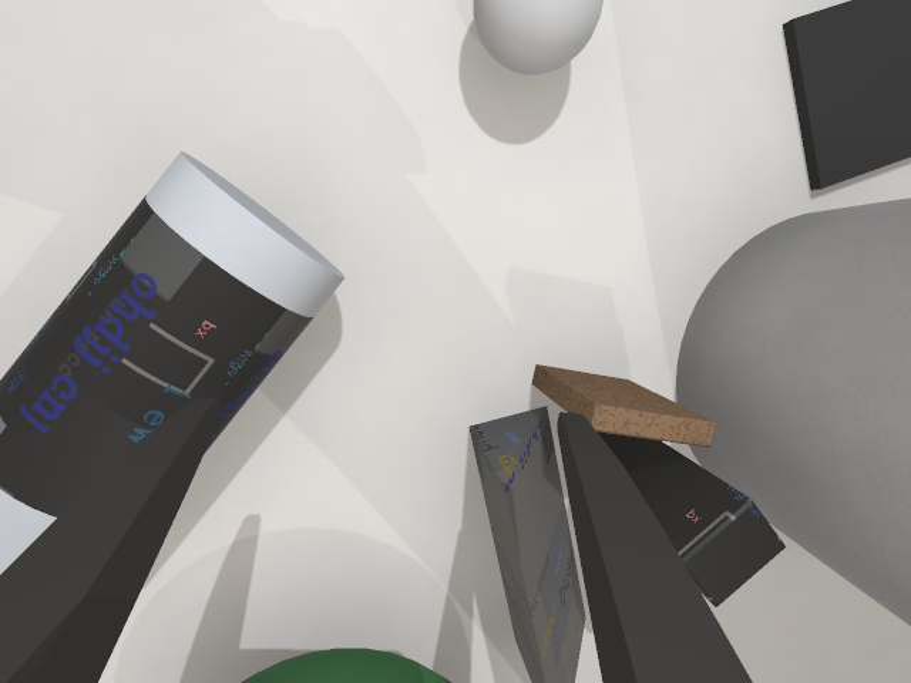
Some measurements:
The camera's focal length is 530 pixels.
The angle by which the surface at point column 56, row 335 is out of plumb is 46°.
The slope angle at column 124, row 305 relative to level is 19°.
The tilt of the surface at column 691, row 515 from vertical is 0°.
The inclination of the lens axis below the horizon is 76°.
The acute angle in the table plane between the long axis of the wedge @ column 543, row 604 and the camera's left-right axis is 78°.
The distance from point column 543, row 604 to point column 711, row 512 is 6 cm.
